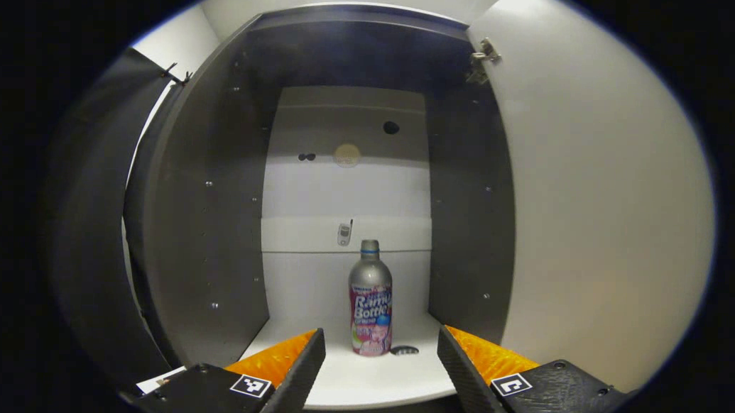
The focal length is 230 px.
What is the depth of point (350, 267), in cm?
43.0
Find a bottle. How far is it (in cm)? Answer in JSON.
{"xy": [371, 275], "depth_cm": 29.7}
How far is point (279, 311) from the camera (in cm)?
39.7
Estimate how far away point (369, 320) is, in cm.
29.2
